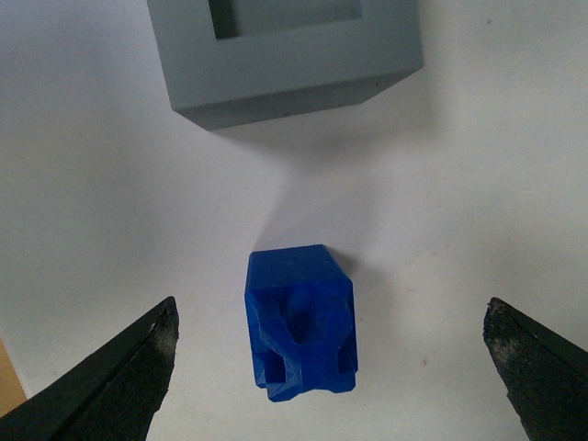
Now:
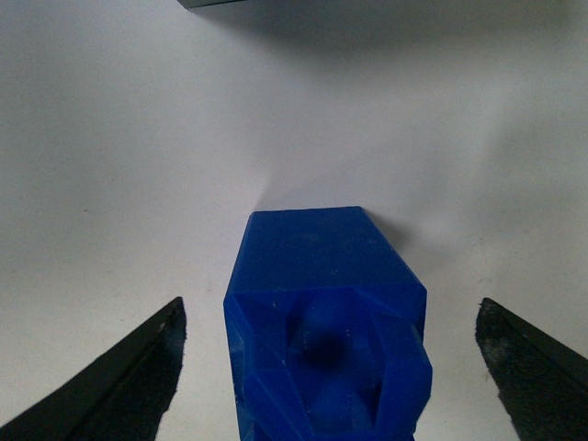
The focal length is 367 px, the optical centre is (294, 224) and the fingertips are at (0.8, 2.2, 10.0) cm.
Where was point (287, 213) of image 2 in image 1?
[274, 252]
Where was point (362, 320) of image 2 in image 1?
[318, 301]
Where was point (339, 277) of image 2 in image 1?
[306, 279]
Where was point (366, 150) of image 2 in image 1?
[322, 208]
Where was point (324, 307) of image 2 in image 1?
[298, 295]
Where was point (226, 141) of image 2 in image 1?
[233, 209]
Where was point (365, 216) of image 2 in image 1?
[324, 249]
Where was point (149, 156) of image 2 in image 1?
[183, 220]
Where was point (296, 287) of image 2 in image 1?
[282, 284]
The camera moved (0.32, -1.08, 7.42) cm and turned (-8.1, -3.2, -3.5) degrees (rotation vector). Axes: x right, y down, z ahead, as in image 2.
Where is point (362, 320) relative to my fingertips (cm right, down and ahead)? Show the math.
Same point in image 1: (318, 301)
Lens distortion: small
Without the rotation = (318, 301) rotated by (8.1, 3.2, 3.5) degrees = (335, 250)
Disparity in y = 250 - 320 = -70 px
Pixels from centre = 250 - 224 = 26 px
Depth = (focal length * move down - pixels from centre * move ahead) / disparity = (367 * (-1.08) - 26 * 7.42) / (-70) = (-396.36 - 192.92) / (-70) = -589.28 / (-70) = 8.4 cm
Right of the camera = (x - centre x) * depth / focal length = (362 - 294) * 8.4 / 367 = 1.6 cm
Down from the camera = (y - centre y) * depth / focal length = (320 - 224) * 8.4 / 367 = 2.2 cm
From the fingertips = (right, down, depth) - fingertips = (1.6, 2.2, 8.4) - (0.8, 2.2, 10.0) = (0.8, 0.0, -1.6) cm
Is that point where the fingertips would close? yes
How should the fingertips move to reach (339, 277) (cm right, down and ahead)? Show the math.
Same point in image 1: (306, 279)
Lens distortion: small
Without the rotation = (306, 279) rotated by (8.1, 3.2, 3.5) degrees = (325, 228)
Disparity in y = 228 - 277 = -49 px
Pixels from centre = 228 - 224 = 4 px
Depth = (focal length * move down - pixels from centre * move ahead) / disparity = (367 * (-1.08) - 4 * 7.42) / (-49) = (-396.36 - 29.68) / (-49) = -426.04 / (-49) = 8.7 cm
Right of the camera = (x - centre x) * depth / focal length = (339 - 294) * 8.7 / 367 = 1.1 cm
Down from the camera = (y - centre y) * depth / focal length = (277 - 224) * 8.7 / 367 = 1.3 cm
From the fingertips = (right, down, depth) - fingertips = (1.1, 1.3, 8.7) - (0.8, 2.2, 10.0) = (0.3, -0.9, -1.3) cm
Is that point where the fingertips would close? maybe
